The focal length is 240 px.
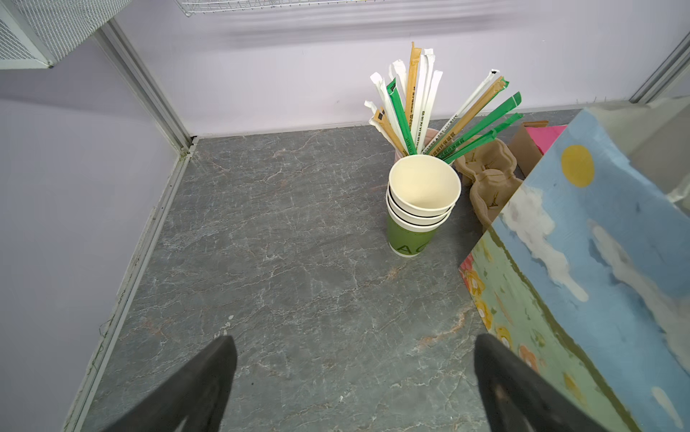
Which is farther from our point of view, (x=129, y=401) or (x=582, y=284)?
(x=129, y=401)

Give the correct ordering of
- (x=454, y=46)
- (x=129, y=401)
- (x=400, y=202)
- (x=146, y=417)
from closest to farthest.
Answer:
(x=146, y=417)
(x=400, y=202)
(x=129, y=401)
(x=454, y=46)

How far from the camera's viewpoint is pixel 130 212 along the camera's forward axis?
472mm

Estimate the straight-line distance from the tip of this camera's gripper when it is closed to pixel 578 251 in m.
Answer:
0.206

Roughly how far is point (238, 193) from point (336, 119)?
0.298 m

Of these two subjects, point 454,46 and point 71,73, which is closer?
point 71,73

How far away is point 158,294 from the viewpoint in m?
0.388

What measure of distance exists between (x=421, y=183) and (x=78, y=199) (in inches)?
21.09

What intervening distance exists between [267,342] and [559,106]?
2.801ft

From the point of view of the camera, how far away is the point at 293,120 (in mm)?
616

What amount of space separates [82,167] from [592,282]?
2.177 ft

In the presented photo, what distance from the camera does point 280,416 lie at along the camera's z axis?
0.978 feet

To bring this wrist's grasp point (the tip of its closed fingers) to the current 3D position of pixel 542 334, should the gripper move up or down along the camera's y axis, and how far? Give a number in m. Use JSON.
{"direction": "down", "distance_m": 0.061}

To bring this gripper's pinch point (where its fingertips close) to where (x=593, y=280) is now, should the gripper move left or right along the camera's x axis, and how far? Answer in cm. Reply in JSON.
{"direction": "right", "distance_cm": 18.5}

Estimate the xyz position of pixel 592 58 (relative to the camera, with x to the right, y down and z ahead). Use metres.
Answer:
(0.562, -0.335, 0.561)

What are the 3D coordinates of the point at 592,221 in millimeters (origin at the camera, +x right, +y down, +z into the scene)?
(177, 6, 176)

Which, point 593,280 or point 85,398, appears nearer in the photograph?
point 593,280

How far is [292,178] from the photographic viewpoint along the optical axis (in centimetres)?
51.3

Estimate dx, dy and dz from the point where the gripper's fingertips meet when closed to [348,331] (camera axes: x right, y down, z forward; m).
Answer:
(-0.001, 0.107, 0.254)

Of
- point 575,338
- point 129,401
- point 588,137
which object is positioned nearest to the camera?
point 588,137

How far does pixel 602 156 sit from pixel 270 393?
0.399m

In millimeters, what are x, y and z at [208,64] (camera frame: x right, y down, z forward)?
(-294, -290, 505)

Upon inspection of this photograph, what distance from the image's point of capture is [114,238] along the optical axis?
436 millimetres

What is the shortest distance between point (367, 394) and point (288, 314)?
14.7 cm

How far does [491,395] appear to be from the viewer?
8.4cm

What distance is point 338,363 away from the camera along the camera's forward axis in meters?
0.327

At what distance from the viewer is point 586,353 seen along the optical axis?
7.79 inches
